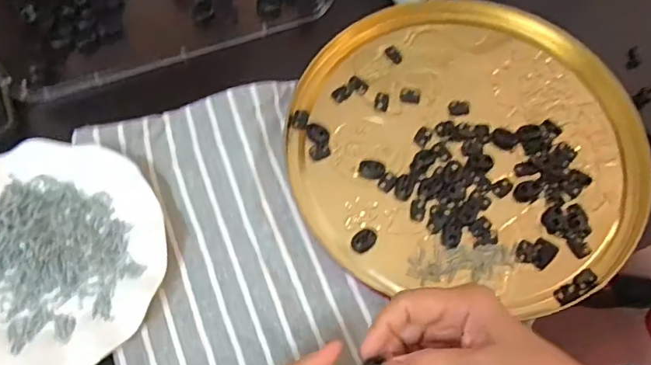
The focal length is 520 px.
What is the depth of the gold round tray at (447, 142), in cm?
44.2
